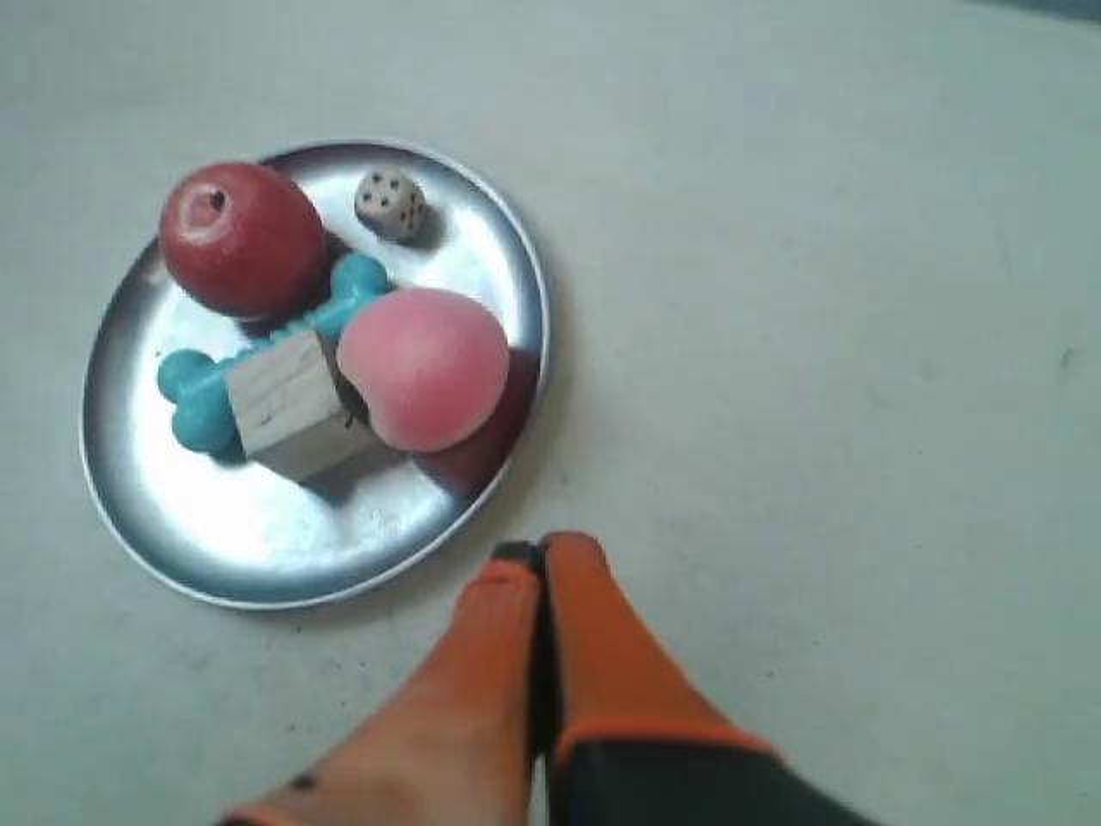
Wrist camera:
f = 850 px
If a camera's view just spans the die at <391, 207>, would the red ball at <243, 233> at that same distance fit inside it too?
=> no
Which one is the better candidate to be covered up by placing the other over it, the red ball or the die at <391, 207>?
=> the die
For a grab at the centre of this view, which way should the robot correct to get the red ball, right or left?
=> left
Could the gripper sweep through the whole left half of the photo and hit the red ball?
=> yes
